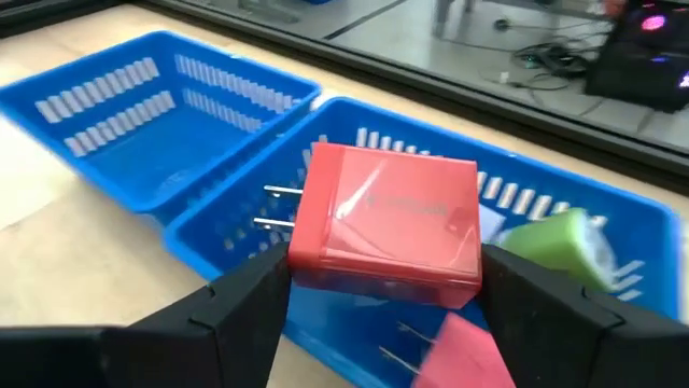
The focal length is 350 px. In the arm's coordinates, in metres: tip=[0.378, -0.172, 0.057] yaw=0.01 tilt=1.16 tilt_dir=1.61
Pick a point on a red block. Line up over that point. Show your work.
Red block: pixel (389, 220)
Spot straight below the gripper: (379, 255)
Gap right in the picture: about 0.002 m
Gap up in the picture: about 0.001 m
Picture right, in the arm's axes = (cos(yaw), sin(yaw)) = (cos(0.01), sin(0.01)) = (1.000, 0.010)
Picture up, in the arm's axes = (-sin(yaw), cos(yaw)) = (-0.010, 1.000)
Move = gap right * picture right + gap up * picture up = 0.002 * (1.000, 0.010) + 0.001 * (-0.010, 1.000) = (0.002, 0.001) m
Target = tip + move = (0.378, -0.172) + (0.002, 0.001) = (0.380, -0.171) m
Distance to move = sqrt(0.002^2 + 0.001^2) = 0.002 m
Lined up before moving (within 0.02 m)? 0.002 < 0.02, so yes
